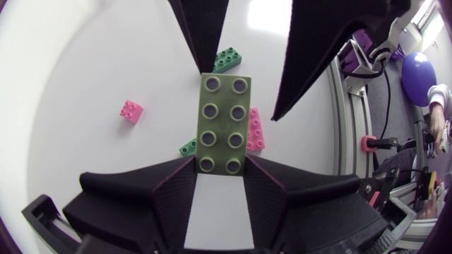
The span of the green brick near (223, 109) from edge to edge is 2.9 centimeters.
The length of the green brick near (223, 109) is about 6.1 centimeters.
